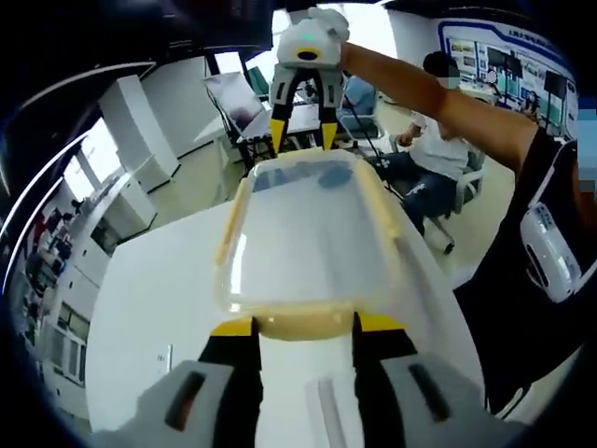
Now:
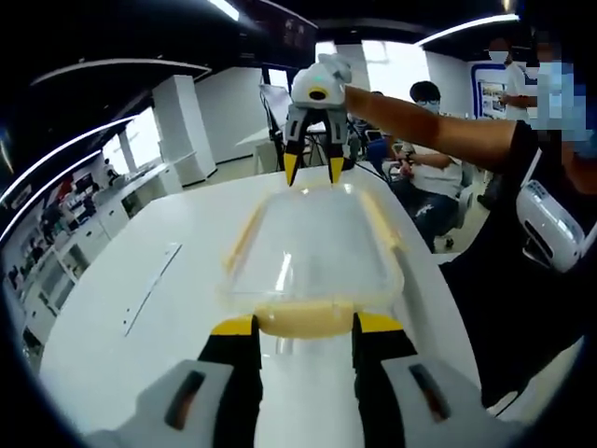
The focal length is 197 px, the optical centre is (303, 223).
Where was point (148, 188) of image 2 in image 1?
[114, 207]
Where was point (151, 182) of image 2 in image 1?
[116, 201]
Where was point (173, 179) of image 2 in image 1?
[137, 192]
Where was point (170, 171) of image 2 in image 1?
[131, 184]
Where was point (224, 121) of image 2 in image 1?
[178, 113]
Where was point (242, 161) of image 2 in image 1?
[205, 148]
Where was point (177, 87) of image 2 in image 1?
[123, 91]
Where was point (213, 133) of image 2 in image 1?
[169, 129]
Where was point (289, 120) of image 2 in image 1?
moved
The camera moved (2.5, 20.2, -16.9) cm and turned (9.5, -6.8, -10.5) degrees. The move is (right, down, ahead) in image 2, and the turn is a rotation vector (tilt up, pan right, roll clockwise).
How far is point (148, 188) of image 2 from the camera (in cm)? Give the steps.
In image 1: (114, 207)
Lens distortion: too large to triangulate
Depth ≈ 223.1 cm
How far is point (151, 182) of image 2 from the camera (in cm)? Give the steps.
In image 1: (116, 201)
Lens distortion: too large to triangulate
Depth ≈ 219.4 cm
